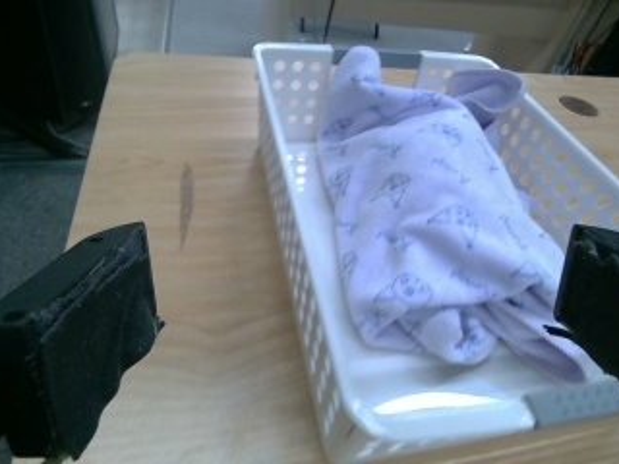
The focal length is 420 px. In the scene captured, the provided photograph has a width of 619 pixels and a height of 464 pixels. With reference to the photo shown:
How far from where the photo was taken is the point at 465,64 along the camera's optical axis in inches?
13.74

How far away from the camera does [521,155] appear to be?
1.085 ft

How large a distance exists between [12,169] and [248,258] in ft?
4.141

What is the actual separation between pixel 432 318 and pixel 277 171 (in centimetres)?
12.3

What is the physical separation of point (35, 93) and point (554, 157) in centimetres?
137.3

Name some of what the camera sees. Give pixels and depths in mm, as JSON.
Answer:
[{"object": "basket", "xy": [289, 182], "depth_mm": 213}]

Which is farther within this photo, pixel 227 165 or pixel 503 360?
pixel 227 165

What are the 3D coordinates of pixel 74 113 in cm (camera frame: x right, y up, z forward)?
(-74.0, 37.5, 131.9)

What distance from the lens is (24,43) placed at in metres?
1.103

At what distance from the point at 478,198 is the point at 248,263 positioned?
0.495ft

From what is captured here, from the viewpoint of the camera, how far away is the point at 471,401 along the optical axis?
0.231 meters

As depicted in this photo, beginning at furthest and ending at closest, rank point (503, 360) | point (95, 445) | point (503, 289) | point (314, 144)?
point (314, 144), point (503, 360), point (503, 289), point (95, 445)

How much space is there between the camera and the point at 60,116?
1277 millimetres

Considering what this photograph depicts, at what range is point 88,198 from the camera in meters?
0.298

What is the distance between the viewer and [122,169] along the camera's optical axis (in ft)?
1.066

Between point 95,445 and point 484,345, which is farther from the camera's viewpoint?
point 484,345

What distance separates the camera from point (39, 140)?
1.233 metres

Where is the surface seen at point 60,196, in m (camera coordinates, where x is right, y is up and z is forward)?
(-0.695, 0.100, 1.173)
